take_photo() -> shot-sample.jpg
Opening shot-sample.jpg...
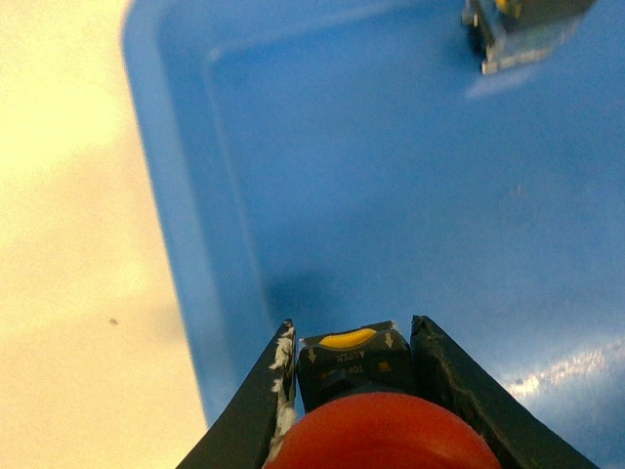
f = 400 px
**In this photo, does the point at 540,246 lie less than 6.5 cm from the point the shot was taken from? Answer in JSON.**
{"answer": false}

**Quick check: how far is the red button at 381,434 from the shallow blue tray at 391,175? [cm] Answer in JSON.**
{"answer_cm": 12.6}

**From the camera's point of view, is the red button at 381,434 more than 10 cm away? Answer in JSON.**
{"answer": false}

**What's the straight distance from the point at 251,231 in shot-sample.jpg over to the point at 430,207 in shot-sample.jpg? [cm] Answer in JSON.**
{"answer_cm": 7.5}

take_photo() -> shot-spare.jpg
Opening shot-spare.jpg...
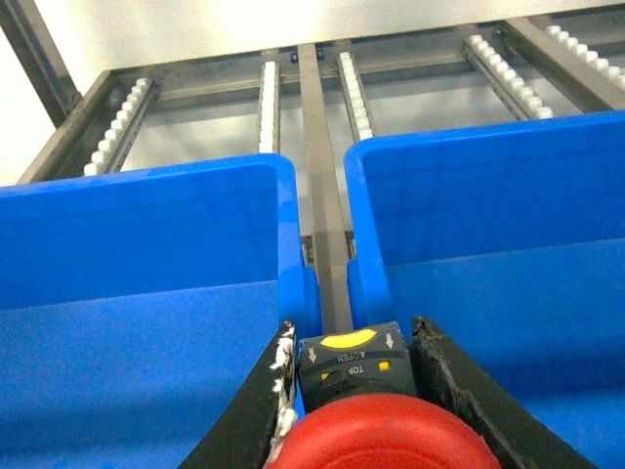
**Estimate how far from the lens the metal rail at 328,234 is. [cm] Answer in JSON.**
{"answer_cm": 45.6}

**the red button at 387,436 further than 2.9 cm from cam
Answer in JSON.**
{"answer": true}

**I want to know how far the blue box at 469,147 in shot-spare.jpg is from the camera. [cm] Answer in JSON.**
{"answer_cm": 32.6}

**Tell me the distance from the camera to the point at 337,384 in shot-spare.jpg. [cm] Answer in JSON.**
{"answer_cm": 8.5}

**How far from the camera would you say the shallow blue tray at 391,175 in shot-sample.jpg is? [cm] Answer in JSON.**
{"answer_cm": 16.8}

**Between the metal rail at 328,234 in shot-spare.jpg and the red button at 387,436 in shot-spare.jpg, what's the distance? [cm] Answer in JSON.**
{"answer_cm": 39.3}

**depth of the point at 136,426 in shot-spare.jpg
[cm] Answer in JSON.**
{"answer_cm": 35.3}

